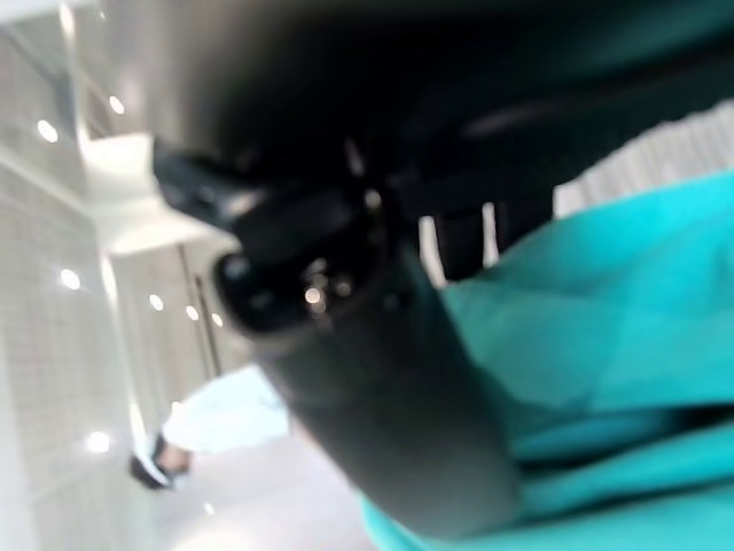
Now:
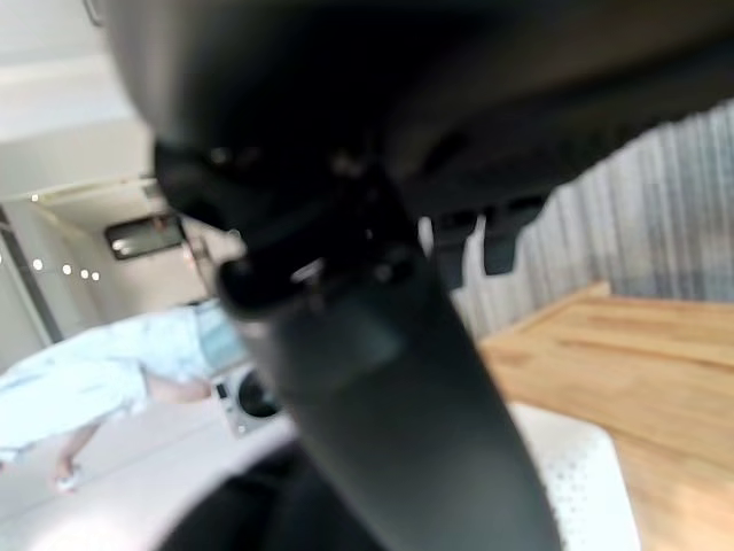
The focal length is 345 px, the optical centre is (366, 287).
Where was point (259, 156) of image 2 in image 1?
on the gripper
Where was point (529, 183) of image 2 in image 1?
on the gripper
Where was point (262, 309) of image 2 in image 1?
on the gripper
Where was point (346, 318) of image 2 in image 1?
moved
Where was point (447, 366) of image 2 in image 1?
on the gripper
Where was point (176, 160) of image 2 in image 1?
on the gripper
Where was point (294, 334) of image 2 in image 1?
on the gripper
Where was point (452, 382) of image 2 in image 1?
on the gripper
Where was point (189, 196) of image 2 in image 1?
on the gripper
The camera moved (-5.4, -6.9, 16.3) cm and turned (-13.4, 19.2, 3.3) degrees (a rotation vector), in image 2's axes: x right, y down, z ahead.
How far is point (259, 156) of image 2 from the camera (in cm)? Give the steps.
Same point in image 1: it moves with the camera, so can't triangulate
Depth ≈ 5.9 cm
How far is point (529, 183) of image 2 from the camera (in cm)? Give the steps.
Same point in image 1: it moves with the camera, so can't triangulate
Depth ≈ 7.5 cm
